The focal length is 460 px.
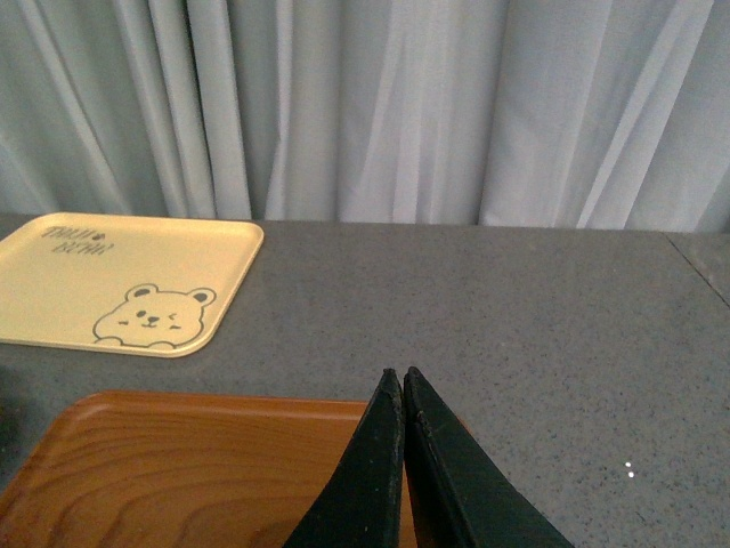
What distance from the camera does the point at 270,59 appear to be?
48.8 centimetres

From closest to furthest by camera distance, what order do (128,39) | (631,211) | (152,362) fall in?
(152,362) < (128,39) < (631,211)

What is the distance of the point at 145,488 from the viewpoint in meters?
0.30

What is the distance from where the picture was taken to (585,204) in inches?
21.92

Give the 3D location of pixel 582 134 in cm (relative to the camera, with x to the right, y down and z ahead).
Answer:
(23.8, -15.9, 49.4)

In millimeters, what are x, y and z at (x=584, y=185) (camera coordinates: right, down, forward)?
(262, -112, 540)

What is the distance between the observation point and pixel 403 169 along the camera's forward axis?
0.54m

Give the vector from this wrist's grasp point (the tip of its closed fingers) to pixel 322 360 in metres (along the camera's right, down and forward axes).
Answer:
(-0.046, 0.048, 0.299)

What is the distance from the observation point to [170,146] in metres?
0.55

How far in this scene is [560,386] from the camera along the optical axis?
377 millimetres

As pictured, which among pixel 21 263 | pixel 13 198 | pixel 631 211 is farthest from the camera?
pixel 13 198

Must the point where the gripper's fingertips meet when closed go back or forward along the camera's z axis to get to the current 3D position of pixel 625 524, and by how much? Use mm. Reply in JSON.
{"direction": "forward", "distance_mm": 186}

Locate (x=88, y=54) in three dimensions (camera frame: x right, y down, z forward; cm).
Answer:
(-31.2, -25.4, 50.7)

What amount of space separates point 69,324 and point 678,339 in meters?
0.58

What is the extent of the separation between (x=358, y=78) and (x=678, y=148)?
0.36 m

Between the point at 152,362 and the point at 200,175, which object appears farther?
the point at 200,175

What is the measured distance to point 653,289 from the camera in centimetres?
48.5

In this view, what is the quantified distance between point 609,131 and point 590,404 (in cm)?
30.4

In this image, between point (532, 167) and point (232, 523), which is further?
point (532, 167)

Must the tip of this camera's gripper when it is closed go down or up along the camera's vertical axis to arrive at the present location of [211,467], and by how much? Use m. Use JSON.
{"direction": "down", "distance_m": 0.108}

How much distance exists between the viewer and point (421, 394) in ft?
0.29

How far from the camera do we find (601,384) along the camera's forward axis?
379 mm

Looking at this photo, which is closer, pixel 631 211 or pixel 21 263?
pixel 21 263

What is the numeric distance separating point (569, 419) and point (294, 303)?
27.0cm

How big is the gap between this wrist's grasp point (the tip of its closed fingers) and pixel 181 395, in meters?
0.30

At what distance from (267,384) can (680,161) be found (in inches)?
20.18

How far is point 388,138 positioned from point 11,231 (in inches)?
19.77
